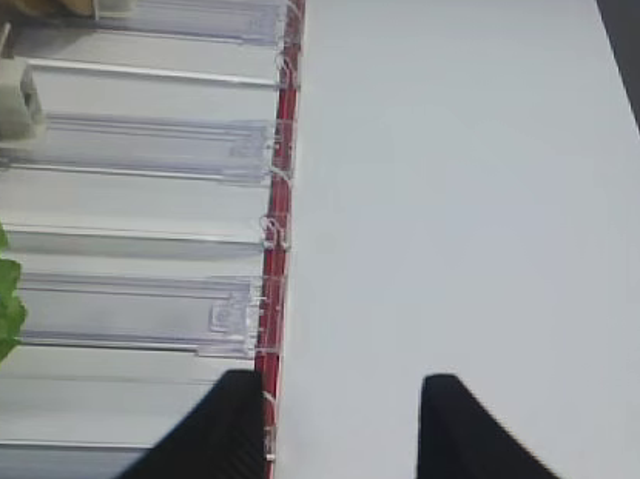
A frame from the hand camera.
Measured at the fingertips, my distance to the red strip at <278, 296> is 8.7 in.
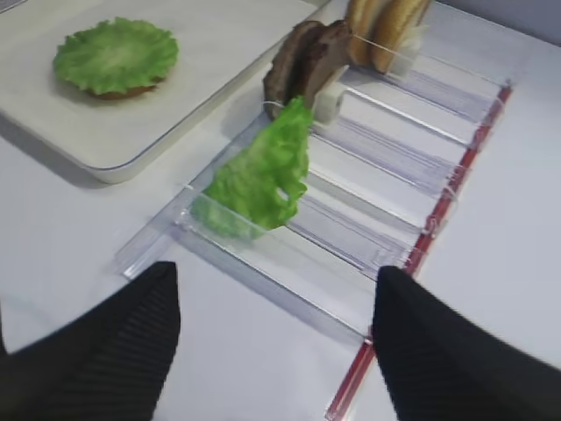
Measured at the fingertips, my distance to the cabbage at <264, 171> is 6.9 in.
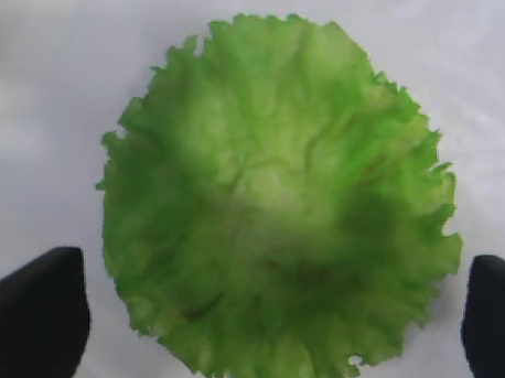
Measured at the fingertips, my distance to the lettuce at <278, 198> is 1.9 in.
